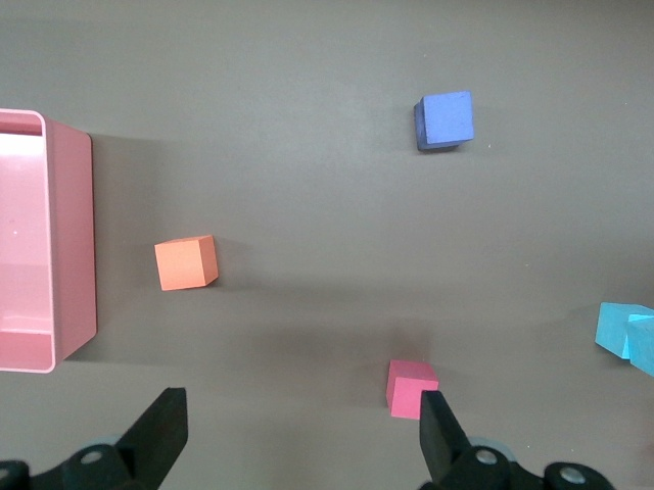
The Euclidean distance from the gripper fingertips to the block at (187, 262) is 40 cm.
